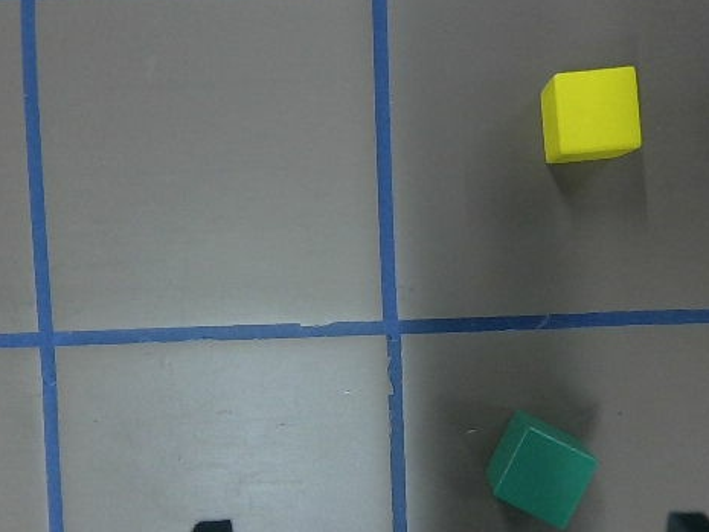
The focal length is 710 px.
1. Depth estimate for the spot at (x=484, y=282), please. [m] Round it.
The spot at (x=484, y=282) lies at roughly 0.48 m from the camera.
2. How far away from the viewer does the spot at (x=484, y=522) sit in m? Round it.
Measured from the camera, the spot at (x=484, y=522) is 0.48 m away.
3. Measure the straight-line distance from the spot at (x=452, y=522) to the spot at (x=543, y=272). [m] Round it.
Measured in 3D, the distance from the spot at (x=452, y=522) to the spot at (x=543, y=272) is 0.18 m.
4. how far away is the spot at (x=513, y=3) from the camera in this shot
[m] Round it.
The distance from the camera to the spot at (x=513, y=3) is 0.48 m.
